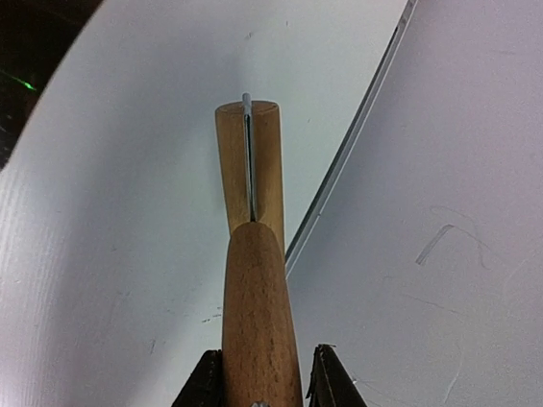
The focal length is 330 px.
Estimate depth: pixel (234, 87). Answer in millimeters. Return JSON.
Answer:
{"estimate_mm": 221}
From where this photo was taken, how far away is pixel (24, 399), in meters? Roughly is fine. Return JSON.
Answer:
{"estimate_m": 0.19}
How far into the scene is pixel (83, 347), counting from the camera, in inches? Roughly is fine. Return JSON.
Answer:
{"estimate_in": 8}
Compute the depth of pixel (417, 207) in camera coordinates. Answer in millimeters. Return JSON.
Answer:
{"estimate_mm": 277}
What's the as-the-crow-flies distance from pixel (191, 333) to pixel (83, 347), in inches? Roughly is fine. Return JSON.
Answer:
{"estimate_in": 4}
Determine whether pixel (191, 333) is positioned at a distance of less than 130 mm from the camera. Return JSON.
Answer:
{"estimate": false}
